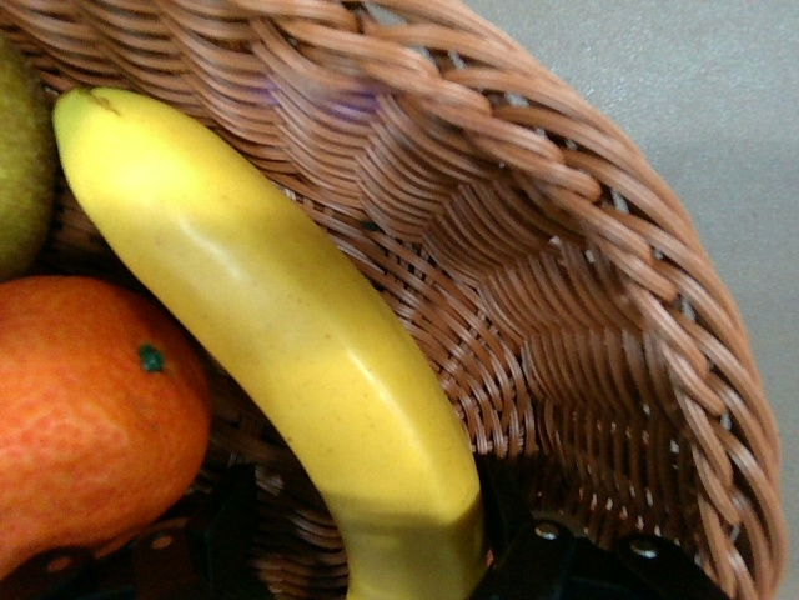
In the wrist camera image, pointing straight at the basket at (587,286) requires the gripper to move up.
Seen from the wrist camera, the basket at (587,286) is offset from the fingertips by 0.05 m right.
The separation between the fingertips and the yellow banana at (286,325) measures 0.08 m.
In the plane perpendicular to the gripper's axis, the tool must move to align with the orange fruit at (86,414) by 0.06 m left and 0.04 m up.
